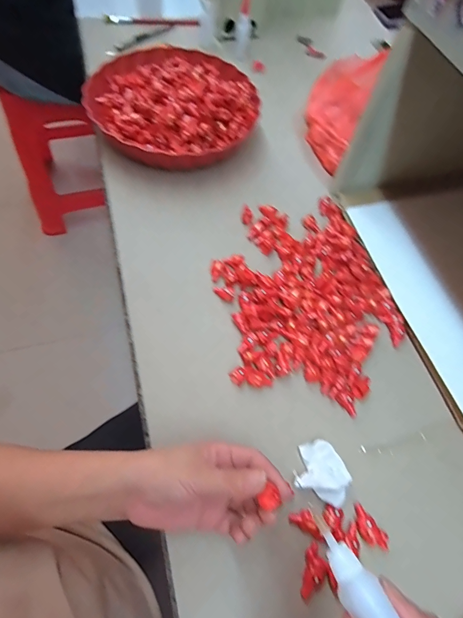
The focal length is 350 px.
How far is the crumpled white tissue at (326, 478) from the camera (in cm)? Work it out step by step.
Edges: (324, 440), (324, 502)
Actual size ≈ 5.8 cm
Size in pixels = 502 - 440 = 62 px
Distance from the camera = focal length * actual size / size in pixels = 350 * 5.8 / 62 = 32.7 cm
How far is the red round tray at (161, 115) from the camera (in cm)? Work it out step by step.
Edges: (82, 103), (261, 103)
Actual size ≈ 26.6 cm
Size in pixels = 261 - 82 = 179 px
Distance from the camera = focal length * actual size / size in pixels = 350 * 26.6 / 179 = 52.0 cm
